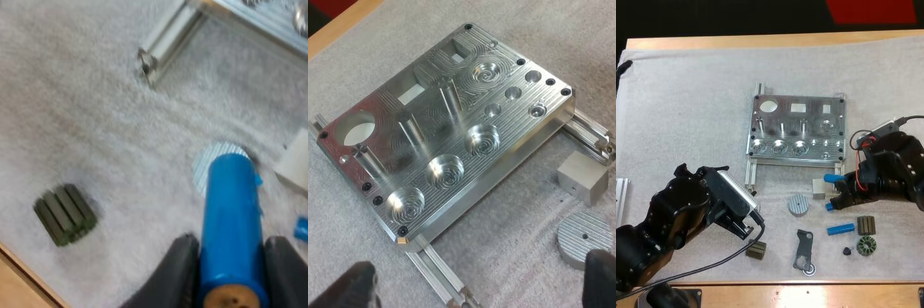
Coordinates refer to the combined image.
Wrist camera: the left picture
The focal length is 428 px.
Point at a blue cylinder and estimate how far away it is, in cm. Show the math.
Position in the image: (229, 230)
Opposite edges: (203, 229), (261, 231)
Apparent size = sqrt((261 - 203)**2 + (231 - 229)**2) = 58 px
Real size ~ 1.5 cm
Depth = focal length * real size / apparent size = 428 * 1.5 / 58 = 11.1 cm
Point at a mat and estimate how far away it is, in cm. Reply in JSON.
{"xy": [118, 125], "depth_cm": 40.8}
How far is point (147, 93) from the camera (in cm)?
40.5
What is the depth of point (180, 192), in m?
0.375
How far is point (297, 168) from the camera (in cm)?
31.0
